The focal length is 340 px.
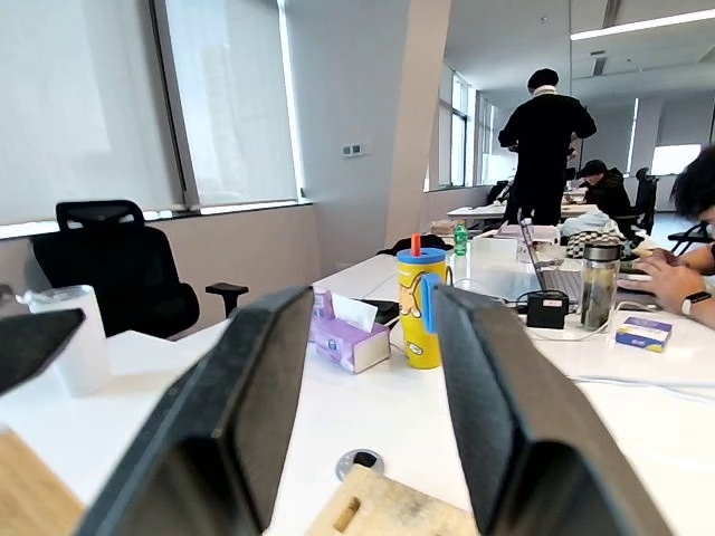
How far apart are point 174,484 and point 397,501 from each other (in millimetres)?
276

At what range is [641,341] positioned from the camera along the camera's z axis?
20.17 inches

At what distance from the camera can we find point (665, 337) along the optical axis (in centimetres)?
50.6

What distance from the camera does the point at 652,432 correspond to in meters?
0.352

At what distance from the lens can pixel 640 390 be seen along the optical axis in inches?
16.31

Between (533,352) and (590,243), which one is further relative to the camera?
(590,243)

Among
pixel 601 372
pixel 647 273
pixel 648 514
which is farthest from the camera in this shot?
pixel 647 273

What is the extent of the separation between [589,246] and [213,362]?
0.655m

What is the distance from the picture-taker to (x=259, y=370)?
0.062m

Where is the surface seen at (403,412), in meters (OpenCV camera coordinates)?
(0.051, 0.159, 0.420)

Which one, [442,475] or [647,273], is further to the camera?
[647,273]

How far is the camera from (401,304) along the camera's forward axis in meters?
0.508

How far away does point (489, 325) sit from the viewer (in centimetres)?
6.8

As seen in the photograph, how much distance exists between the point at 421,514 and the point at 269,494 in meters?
0.251

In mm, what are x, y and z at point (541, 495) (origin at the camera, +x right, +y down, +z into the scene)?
(29, 34, 55)

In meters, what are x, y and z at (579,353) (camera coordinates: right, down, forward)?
(0.318, 0.102, 0.500)

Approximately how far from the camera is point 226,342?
0.065 m

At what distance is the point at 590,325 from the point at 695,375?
0.160 meters

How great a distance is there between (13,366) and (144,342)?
0.630 meters

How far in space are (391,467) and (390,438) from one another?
3.8 centimetres

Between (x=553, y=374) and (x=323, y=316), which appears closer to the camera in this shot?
(x=553, y=374)

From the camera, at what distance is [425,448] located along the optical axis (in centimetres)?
36.3

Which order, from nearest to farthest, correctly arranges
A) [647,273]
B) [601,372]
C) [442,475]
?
[442,475] < [601,372] < [647,273]
